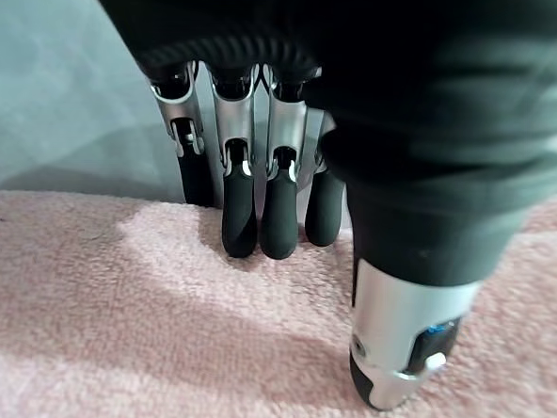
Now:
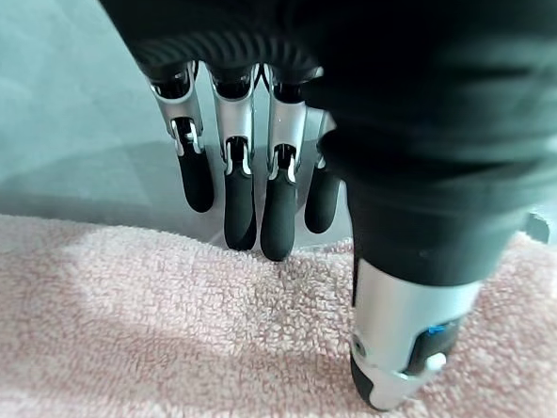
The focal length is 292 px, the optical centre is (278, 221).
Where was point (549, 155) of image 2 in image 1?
on the gripper
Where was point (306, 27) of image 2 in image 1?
on the gripper
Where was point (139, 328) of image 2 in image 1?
[210, 309]
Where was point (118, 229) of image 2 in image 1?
[177, 209]
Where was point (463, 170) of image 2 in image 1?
on the gripper
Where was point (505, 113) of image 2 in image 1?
on the gripper
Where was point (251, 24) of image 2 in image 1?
on the gripper
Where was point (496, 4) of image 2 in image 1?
on the gripper
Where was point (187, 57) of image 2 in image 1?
on the gripper
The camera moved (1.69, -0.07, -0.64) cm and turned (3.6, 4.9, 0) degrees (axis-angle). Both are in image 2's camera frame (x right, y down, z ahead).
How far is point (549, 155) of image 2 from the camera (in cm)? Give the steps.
In image 1: it moves with the camera, so can't triangulate
Depth ≈ 4.9 cm
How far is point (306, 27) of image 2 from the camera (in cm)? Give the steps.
In image 1: it moves with the camera, so can't triangulate
Depth ≈ 5.2 cm
